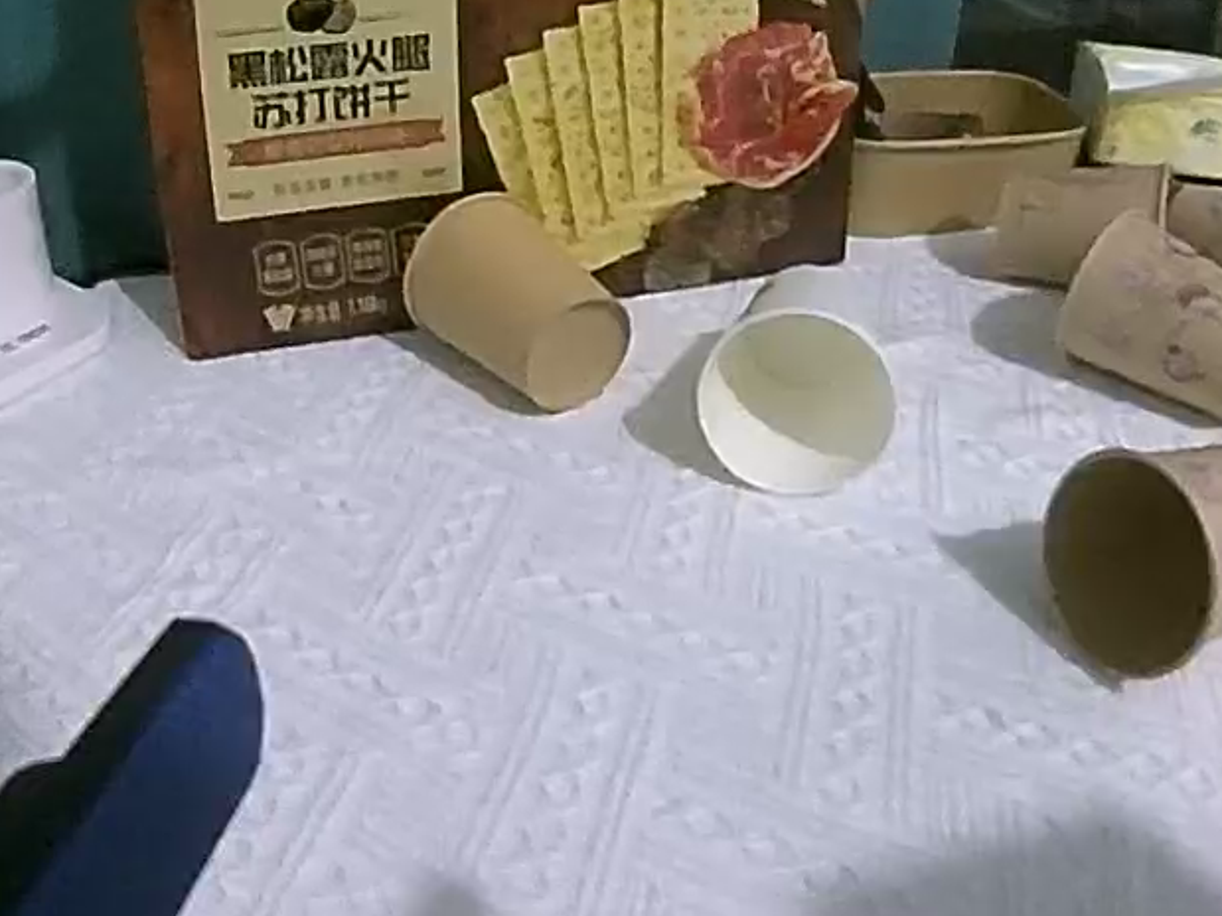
1. Measured horizontally, which side edge of the photo is a longer distance from the white cup near column 796, row 407: left or right?
a: right
b: left
b
2. Reading across the image the way English is read, which one comes earlier, the printed brown cup near column 1157, row 549 or the white cup near column 796, row 407?
a: the printed brown cup
b: the white cup
b
3. If a waterline drawn on the image rose steadily from its bottom edge, which of the printed brown cup near column 1157, row 549 or the white cup near column 796, row 407 would it reach last?
a: the printed brown cup
b: the white cup
b
